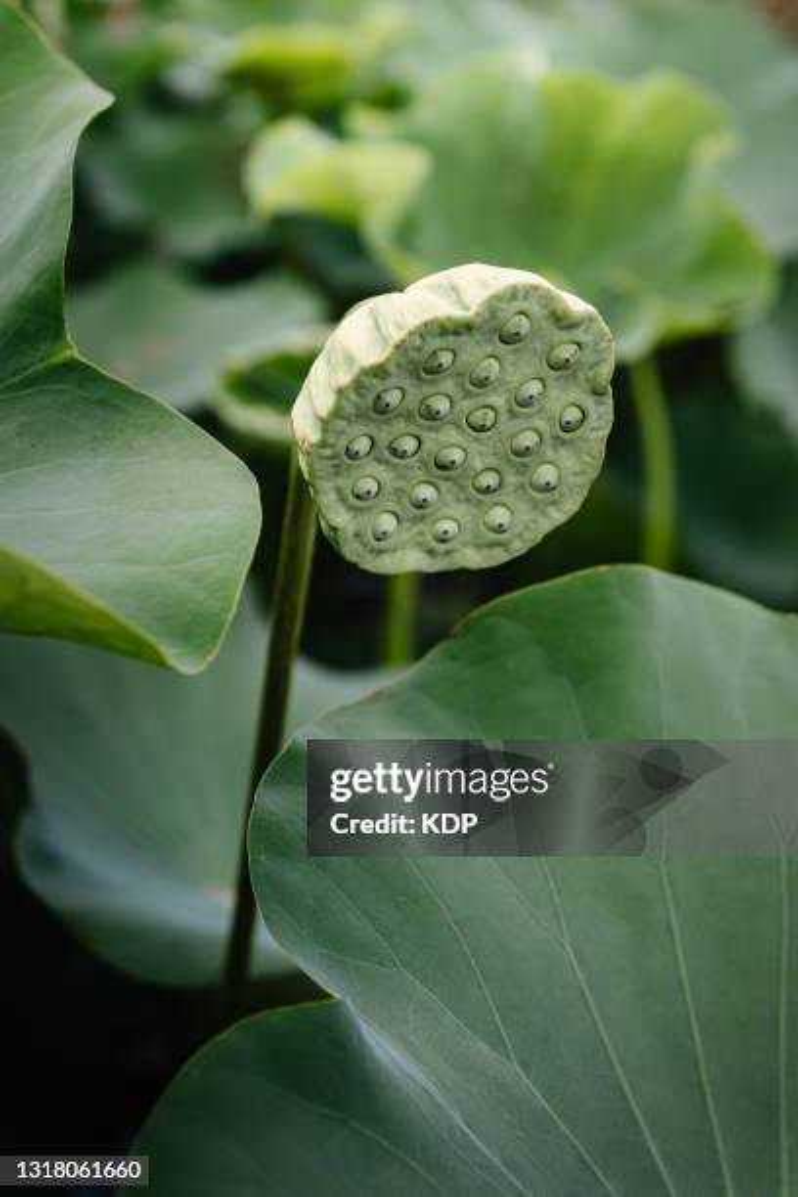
Q1. How far does the light green leaf at (546,194) lie from the point of view of this shot? (in cm)
A1. 128.7 cm

Q2. To pick up the green stem at (270,705), how wide is it across? (in cm)
A2. 0.8 cm

Q3. How wide must the gripper open to fit around the lotus seed pod at (456,419)? (in cm)
A3. 10.0 cm

